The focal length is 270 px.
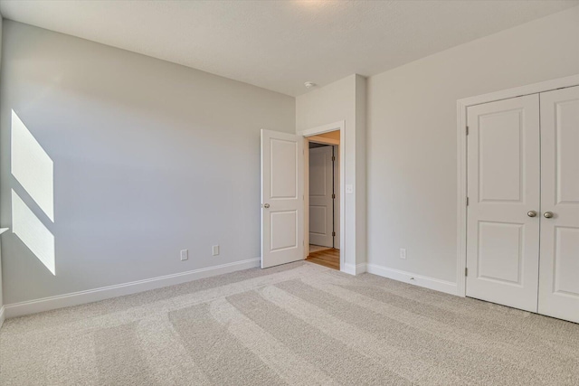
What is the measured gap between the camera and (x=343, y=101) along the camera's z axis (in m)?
3.80

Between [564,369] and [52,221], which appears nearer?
[564,369]

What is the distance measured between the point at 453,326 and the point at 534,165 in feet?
5.34

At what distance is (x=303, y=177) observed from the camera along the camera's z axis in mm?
4500

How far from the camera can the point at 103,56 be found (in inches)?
113

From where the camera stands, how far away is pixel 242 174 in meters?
3.93

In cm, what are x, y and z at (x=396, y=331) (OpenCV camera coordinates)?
(86, 111, 217)

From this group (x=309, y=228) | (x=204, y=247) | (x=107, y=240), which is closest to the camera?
(x=107, y=240)

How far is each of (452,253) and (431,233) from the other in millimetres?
292

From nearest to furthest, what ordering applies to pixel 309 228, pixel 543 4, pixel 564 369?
1. pixel 564 369
2. pixel 543 4
3. pixel 309 228

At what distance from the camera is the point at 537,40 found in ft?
8.00

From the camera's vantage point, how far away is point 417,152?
324 centimetres

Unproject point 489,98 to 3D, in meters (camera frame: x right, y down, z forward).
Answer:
(1.99, -0.94, 2.69)

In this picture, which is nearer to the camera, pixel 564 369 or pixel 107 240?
pixel 564 369

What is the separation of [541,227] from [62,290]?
14.9ft

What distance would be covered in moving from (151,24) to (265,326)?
9.56 ft

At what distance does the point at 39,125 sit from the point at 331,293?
11.0 feet

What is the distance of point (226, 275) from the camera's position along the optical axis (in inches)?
143

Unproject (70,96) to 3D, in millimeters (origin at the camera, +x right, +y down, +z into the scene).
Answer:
(-2189, -966, 2695)

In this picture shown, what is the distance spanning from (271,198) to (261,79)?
1.71 metres

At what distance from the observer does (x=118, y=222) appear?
9.64 feet

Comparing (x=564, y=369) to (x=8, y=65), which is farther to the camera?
(x=8, y=65)

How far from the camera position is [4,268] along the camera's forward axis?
242cm
